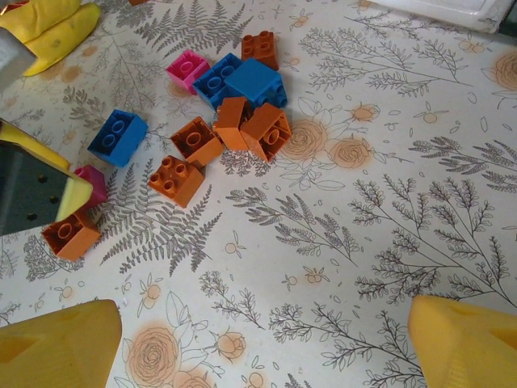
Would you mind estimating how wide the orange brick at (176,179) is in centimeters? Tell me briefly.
A grasp on the orange brick at (176,179) requires a jaw opening of about 3.6 centimeters.
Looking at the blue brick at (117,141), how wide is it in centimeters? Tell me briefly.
The blue brick at (117,141) is roughly 3.8 centimeters across.
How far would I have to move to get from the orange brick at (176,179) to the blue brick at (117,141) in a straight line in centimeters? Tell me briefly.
The distance from the orange brick at (176,179) to the blue brick at (117,141) is 8.5 centimeters.
